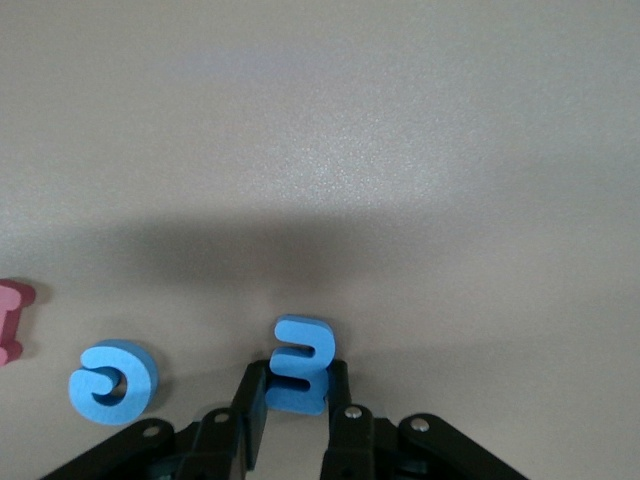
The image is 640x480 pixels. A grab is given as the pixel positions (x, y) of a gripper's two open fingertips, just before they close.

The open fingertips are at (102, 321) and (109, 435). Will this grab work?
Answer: Yes

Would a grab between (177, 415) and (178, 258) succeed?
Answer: No

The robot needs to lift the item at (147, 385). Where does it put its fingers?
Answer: [[68, 328], [166, 428]]

